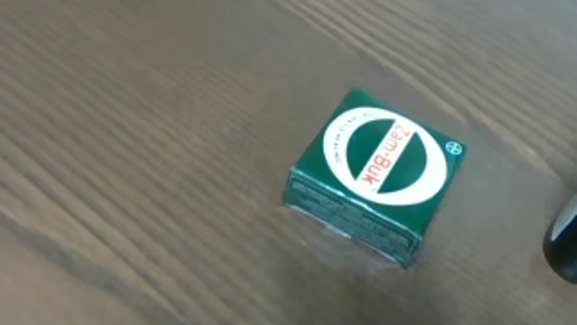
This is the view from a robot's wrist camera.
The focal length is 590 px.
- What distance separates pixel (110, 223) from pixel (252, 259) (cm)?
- 5.8 centimeters.
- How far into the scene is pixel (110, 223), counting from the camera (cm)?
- 24.5 centimeters.
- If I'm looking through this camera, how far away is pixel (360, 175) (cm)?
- 24.5 centimeters.
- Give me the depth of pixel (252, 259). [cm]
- 24.2 centimeters.
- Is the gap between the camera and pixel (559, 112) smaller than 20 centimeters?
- No.
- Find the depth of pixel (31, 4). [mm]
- 325 millimeters.
